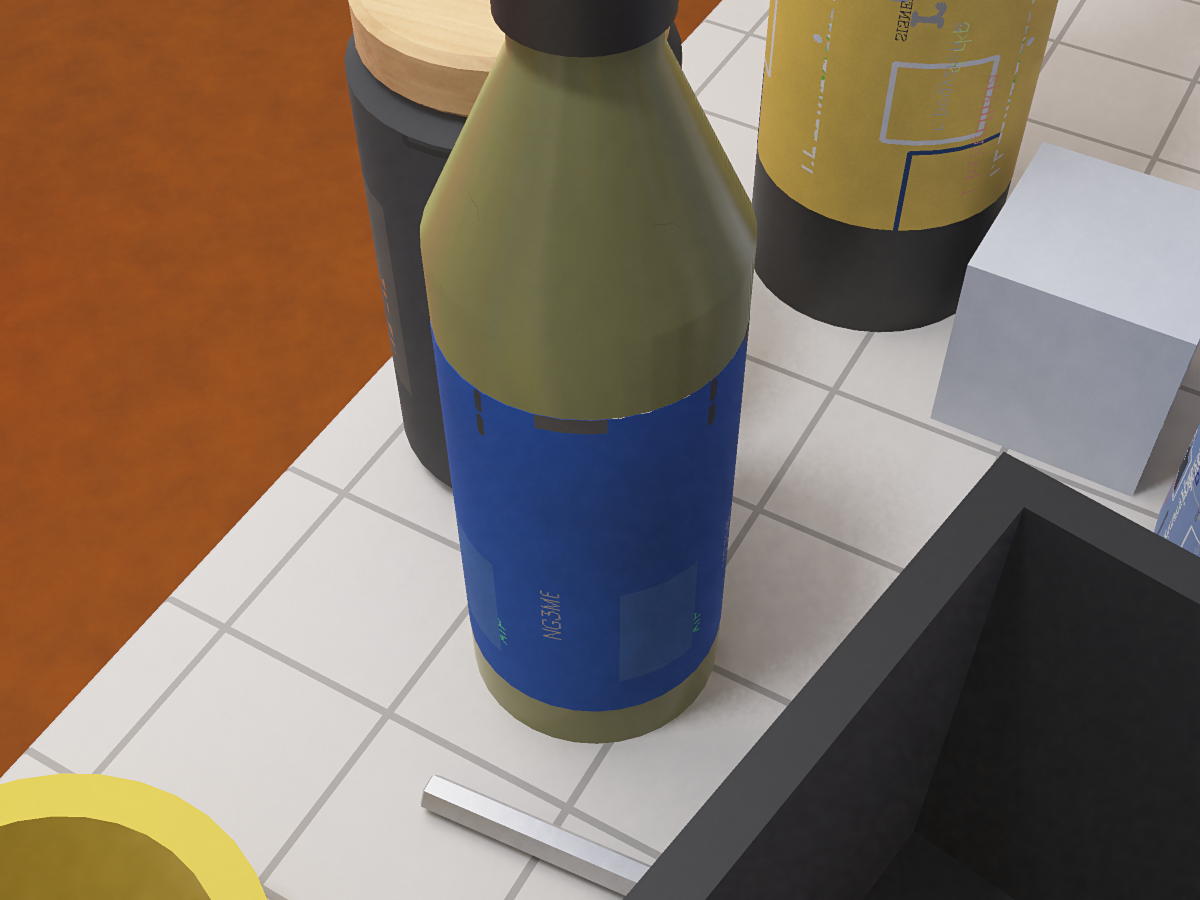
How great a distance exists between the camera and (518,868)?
327mm

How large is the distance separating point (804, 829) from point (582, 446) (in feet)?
0.261

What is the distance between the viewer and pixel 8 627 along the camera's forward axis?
1.426m

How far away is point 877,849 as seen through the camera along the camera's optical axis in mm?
298

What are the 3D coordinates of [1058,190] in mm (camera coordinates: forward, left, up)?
(390, -123, 70)

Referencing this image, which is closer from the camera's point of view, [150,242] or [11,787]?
[11,787]

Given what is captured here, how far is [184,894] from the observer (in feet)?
0.982

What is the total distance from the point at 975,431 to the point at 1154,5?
0.241 m

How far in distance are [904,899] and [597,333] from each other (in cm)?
15.4

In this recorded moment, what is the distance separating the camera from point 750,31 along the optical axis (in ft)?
1.782

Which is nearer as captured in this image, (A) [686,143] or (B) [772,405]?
(A) [686,143]

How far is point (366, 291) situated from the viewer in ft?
5.699

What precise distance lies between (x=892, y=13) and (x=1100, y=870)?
20.5 cm

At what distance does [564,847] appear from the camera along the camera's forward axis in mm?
322

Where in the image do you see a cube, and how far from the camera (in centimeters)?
(1077, 318), 36.5 centimeters

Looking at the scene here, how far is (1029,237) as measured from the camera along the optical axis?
0.378 metres

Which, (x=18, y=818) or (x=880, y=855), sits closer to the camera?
(x=18, y=818)

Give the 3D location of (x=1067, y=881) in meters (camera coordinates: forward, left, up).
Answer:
(0.299, -0.096, -0.089)
